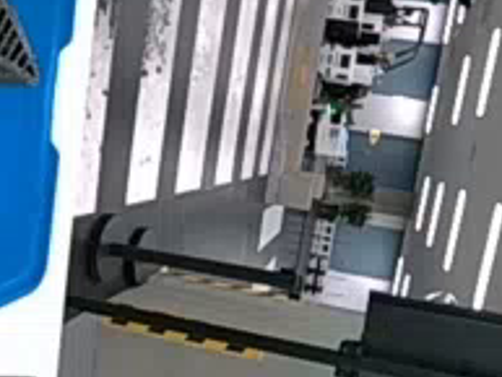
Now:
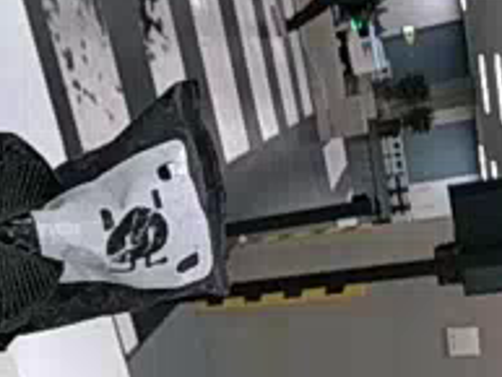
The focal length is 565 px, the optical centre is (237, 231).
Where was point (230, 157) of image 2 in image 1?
[180, 189]
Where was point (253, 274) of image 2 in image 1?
[164, 307]
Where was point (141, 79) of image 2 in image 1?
[126, 90]
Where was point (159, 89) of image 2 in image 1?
[140, 105]
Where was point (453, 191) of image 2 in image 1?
[373, 296]
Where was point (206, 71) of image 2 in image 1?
[187, 105]
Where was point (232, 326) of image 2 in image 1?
[128, 349]
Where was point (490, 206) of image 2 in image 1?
[399, 321]
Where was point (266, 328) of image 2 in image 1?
[159, 363]
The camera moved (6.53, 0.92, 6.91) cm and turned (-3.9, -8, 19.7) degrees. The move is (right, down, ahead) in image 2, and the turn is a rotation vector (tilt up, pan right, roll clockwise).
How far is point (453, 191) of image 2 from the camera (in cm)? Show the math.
Same point in image 1: (373, 296)
Lens distortion: small
With the camera's turn undone = (373, 296) rotated by (3.9, 8, -19.7) degrees = (466, 195)
Disparity in x = 466 - 453 = 13 px
Pixels from centre = 466 - 237 = 229 px
Depth = (focal length * move right - pixels from centre * move ahead) / disparity = (565 * 6.53 - 229 * 6.91) / 13 = (3689.45 - 1582.39) / 13 = 2107.06 / 13 = 162.1 cm
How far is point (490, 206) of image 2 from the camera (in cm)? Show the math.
Same point in image 1: (399, 321)
Lens distortion: small
With the camera's turn undone = (399, 321) rotated by (3.9, 8, -19.7) degrees = (502, 210)
Disparity in x = 502 - 490 = 12 px
Pixels from centre = 502 - 237 = 265 px
Depth = (focal length * move right - pixels from centre * move ahead) / disparity = (565 * 6.53 - 265 * 6.91) / 12 = (3689.45 - 1831.15) / 12 = 1858.3 / 12 = 154.9 cm
